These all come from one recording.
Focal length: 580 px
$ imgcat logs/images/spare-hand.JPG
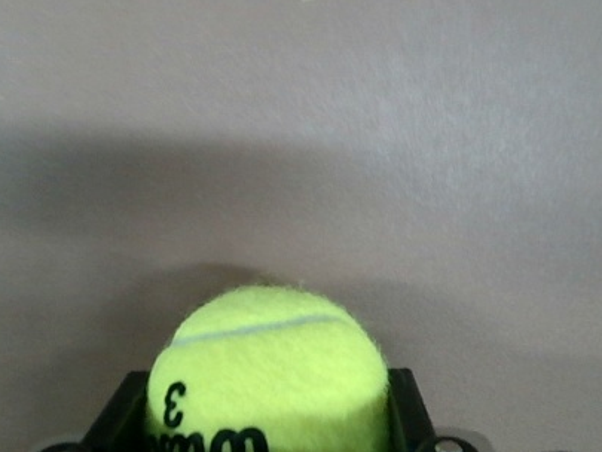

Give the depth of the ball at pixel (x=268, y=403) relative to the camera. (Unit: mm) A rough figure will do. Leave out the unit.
126

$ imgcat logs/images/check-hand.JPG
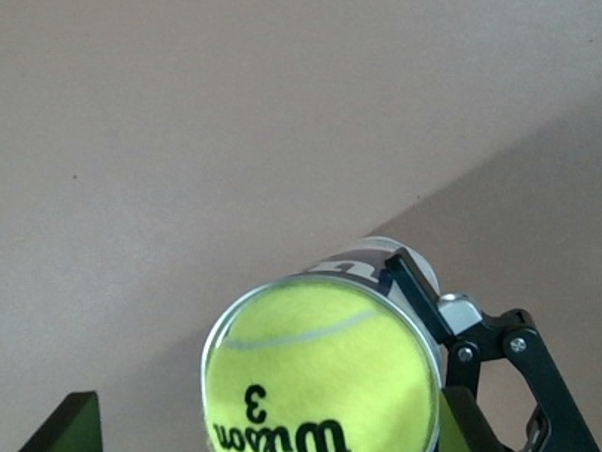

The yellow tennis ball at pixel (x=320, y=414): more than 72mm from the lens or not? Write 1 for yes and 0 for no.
1

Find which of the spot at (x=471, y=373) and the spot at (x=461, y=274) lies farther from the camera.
spot at (x=461, y=274)

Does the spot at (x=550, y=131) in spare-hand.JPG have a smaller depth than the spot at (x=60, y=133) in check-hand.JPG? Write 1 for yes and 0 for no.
1

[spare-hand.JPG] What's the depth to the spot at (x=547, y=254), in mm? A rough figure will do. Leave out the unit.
198

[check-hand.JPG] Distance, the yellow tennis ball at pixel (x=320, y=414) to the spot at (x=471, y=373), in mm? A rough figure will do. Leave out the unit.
79

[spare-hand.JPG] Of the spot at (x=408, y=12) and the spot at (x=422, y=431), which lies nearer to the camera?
spot at (x=422, y=431)

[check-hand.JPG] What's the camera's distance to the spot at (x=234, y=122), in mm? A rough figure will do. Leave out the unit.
384

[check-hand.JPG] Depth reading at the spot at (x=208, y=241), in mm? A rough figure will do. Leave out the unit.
400

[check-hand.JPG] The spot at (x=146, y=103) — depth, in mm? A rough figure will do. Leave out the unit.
391

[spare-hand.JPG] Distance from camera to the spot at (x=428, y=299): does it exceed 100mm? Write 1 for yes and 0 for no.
1

